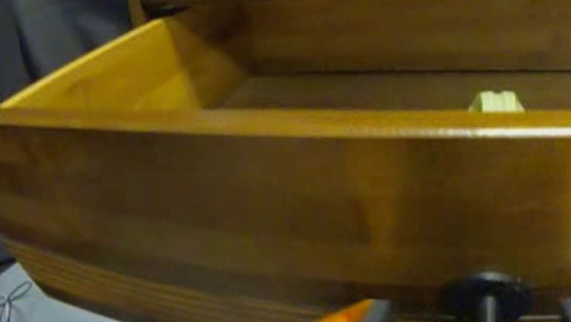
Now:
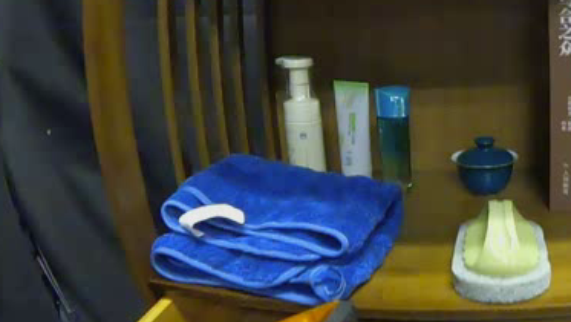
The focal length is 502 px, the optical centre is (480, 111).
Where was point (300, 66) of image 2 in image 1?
out of view
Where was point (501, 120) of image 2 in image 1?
out of view
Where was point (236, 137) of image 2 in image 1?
out of view
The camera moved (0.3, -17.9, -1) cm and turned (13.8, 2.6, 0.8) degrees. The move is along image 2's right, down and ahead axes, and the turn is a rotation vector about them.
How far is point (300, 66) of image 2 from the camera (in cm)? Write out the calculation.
Match in image 1: out of view, so can't triangulate
Depth by eye: about 53.0 cm
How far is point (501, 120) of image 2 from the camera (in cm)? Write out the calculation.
Match in image 1: out of view, so can't triangulate
Depth by eye: about 66.0 cm
